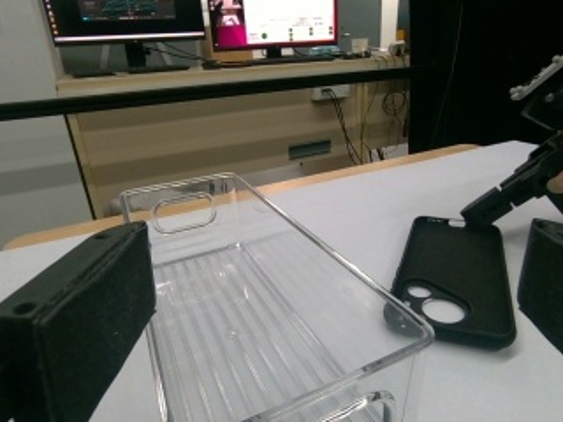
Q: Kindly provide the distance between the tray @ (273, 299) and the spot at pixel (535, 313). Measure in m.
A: About 0.221m, straight-line.
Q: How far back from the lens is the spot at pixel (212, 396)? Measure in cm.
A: Depth: 21.4cm.
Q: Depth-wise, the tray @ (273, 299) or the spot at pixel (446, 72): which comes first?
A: The tray @ (273, 299) is in front.
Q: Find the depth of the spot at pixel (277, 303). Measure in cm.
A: Close to 28.5cm.
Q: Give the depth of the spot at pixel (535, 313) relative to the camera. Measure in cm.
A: That's 8.3cm.
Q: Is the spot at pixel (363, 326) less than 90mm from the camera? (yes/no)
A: no
